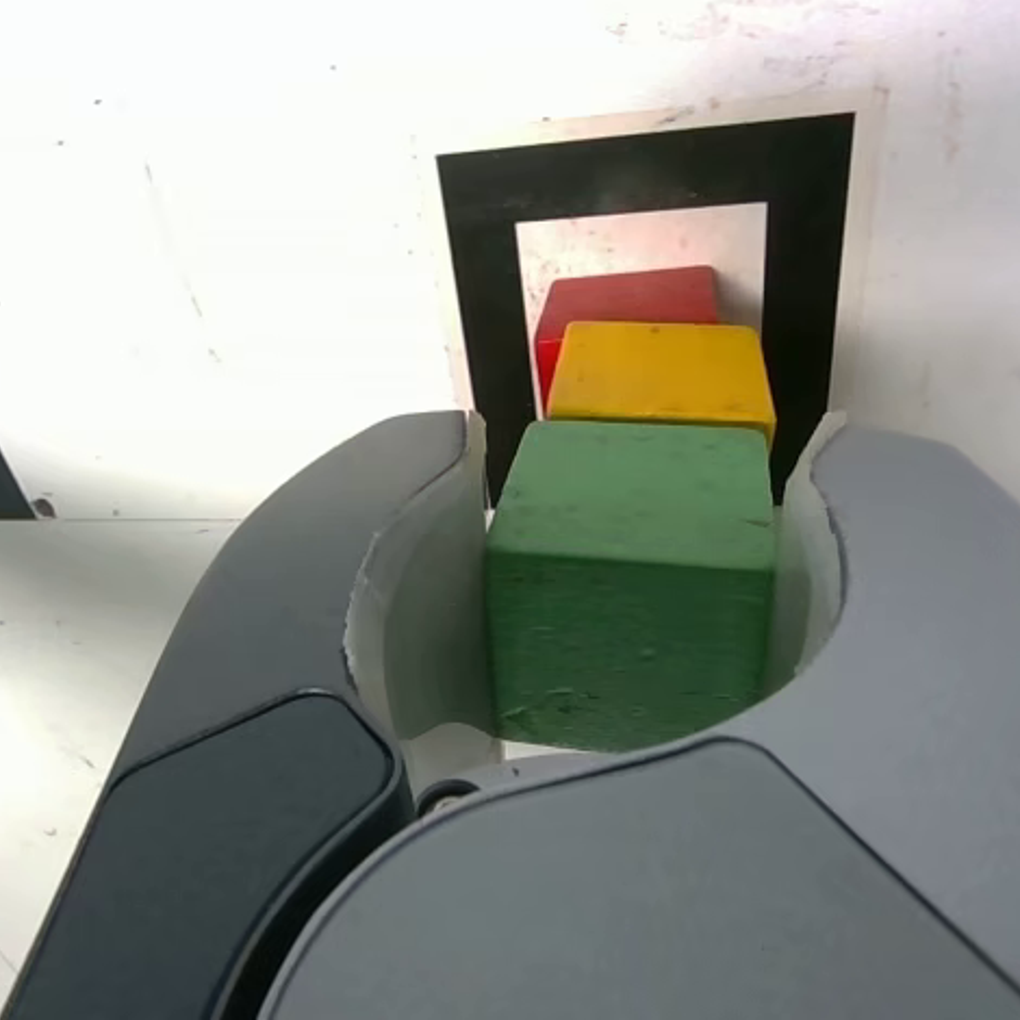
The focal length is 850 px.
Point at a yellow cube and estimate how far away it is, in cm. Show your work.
Location: (658, 376)
Edges: (559, 362), (768, 386)
Span in the image = √((768 − 559)² + (386 − 362)²) = 210 px
Actual span ≈ 4.0 cm
Depth = focal length × actual span / span in the image = 850 × 4.0 / 210 = 16.2 cm
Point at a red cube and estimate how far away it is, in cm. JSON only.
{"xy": [617, 307], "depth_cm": 20.3}
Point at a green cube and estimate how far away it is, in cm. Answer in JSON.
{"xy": [632, 576], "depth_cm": 11.2}
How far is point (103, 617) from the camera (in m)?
0.33
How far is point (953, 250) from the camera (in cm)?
20.1
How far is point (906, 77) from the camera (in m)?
0.18
